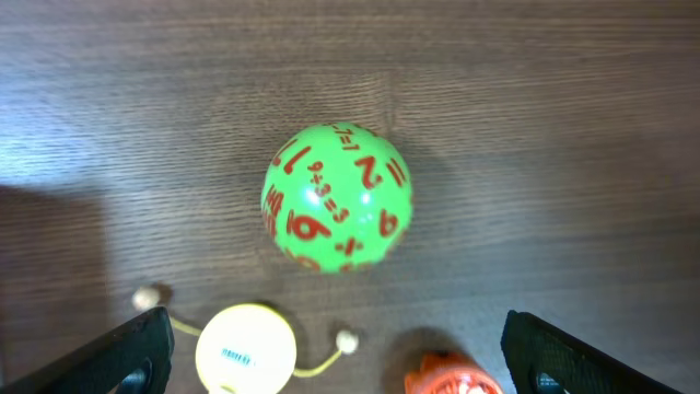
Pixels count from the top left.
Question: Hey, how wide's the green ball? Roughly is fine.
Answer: around 6 centimeters

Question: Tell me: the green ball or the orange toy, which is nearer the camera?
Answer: the green ball

